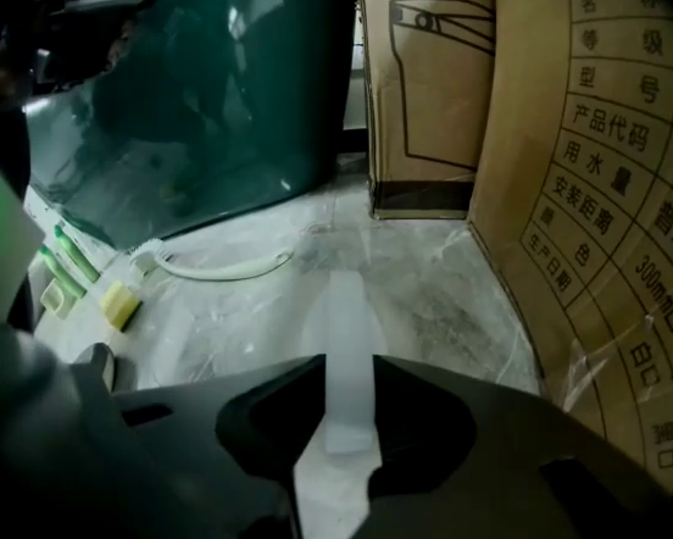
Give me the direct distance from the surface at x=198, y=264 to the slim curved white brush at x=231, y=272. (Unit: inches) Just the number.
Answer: 3.8
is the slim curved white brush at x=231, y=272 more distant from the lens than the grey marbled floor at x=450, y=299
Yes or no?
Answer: yes
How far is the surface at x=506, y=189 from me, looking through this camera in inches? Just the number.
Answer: 5.4
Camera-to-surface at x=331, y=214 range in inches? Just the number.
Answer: 12.2
